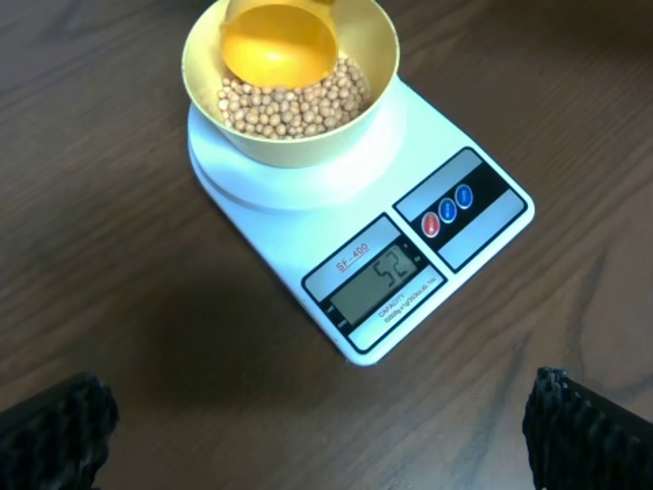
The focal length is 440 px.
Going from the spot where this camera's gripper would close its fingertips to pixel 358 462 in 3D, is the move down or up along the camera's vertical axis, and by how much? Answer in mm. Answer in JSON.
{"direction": "down", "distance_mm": 82}

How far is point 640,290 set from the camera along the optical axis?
0.875ft

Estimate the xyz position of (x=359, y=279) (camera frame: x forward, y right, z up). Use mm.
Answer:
(256, 19, -20)

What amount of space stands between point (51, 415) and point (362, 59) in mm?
255

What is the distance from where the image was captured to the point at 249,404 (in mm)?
249

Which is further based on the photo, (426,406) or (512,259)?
(512,259)

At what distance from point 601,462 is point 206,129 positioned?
0.847ft

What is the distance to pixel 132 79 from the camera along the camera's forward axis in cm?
34.6

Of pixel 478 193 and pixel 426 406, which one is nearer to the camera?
pixel 426 406

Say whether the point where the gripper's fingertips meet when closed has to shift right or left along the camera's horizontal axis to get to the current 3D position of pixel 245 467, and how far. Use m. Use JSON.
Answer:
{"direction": "left", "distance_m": 0.042}

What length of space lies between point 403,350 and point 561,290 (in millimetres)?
104

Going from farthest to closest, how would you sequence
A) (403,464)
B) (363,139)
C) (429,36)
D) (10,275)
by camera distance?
(429,36)
(10,275)
(363,139)
(403,464)

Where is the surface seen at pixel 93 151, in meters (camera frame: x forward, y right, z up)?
(0.321, -0.171, 0.068)

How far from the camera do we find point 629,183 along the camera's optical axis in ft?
0.969

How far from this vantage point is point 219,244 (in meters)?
0.288

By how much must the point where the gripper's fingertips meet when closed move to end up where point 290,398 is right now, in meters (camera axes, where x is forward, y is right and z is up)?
(0.154, -0.019, -0.053)

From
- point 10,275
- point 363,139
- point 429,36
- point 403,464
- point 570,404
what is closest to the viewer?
point 570,404

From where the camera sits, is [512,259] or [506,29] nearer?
[512,259]

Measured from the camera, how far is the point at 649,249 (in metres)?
0.277

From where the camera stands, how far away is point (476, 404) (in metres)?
0.245

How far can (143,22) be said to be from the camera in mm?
370

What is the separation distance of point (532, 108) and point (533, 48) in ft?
0.196

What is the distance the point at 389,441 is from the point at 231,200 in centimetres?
16.6

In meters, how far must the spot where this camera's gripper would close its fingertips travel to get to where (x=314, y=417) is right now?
0.162

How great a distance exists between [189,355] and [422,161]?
18.6cm

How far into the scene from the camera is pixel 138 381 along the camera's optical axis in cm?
25.6

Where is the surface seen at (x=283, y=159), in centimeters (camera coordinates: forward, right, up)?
(24.3, -2.4, 4.7)
